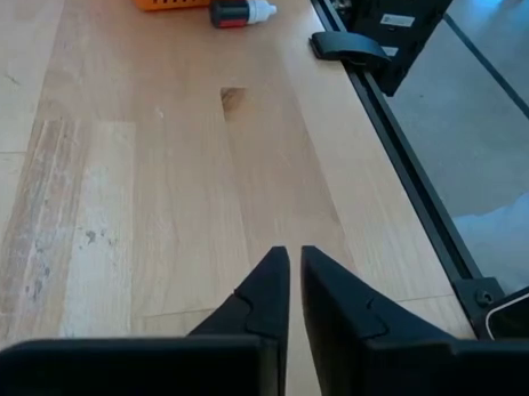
the bottle left or right of hand = left
the white cap separation from fingertips = 0.219m
gripper lateral delta to the orange bin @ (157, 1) = left: 0.079m
the orange bin axial distance ahead of gripper = 0.182m
vertical fingertip jog to the orange bin in wrist frame = up: 0.094m
